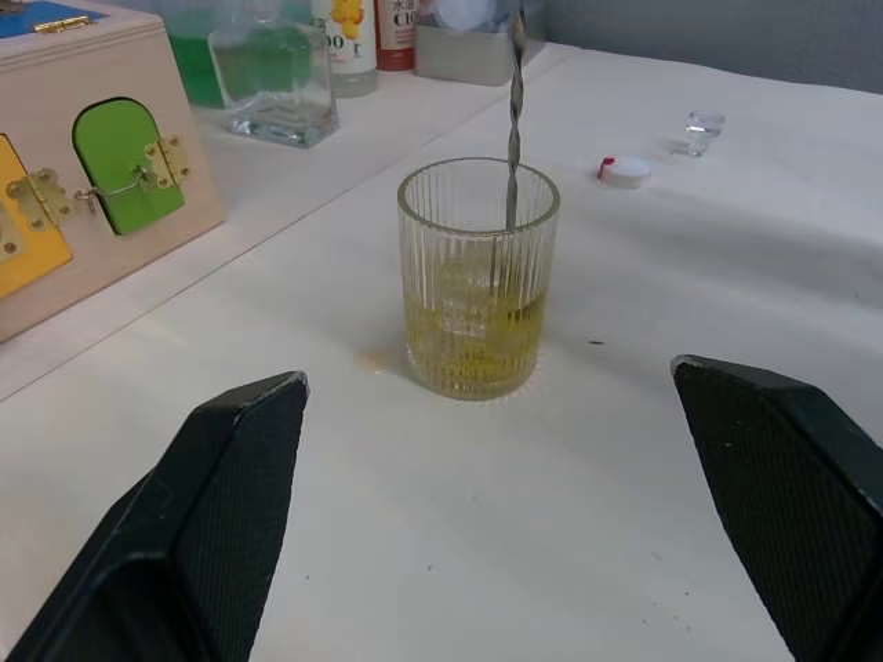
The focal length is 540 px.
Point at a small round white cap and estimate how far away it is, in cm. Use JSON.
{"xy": [624, 168], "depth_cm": 41.4}
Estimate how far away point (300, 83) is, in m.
0.439
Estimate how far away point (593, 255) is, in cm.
34.6
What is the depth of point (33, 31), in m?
0.270
